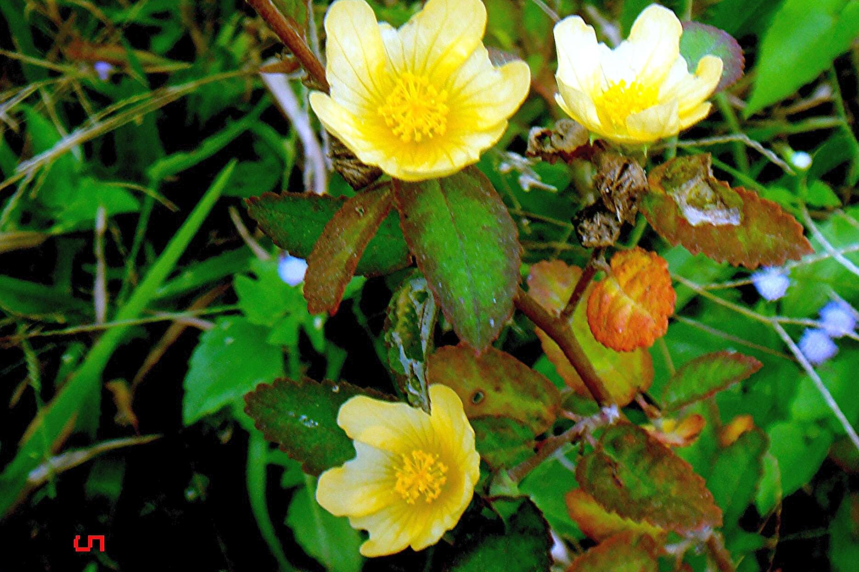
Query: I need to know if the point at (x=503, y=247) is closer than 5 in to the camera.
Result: Yes
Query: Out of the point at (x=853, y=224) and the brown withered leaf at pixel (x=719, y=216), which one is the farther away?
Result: The point at (x=853, y=224)
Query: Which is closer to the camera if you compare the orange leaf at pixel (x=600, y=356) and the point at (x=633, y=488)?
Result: The point at (x=633, y=488)
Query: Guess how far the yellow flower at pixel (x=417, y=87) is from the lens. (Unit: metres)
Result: 0.117 m
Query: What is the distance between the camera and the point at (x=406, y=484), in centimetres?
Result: 12.5 cm
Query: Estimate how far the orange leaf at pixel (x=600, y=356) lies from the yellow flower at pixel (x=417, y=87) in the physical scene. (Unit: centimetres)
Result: 5.2 cm
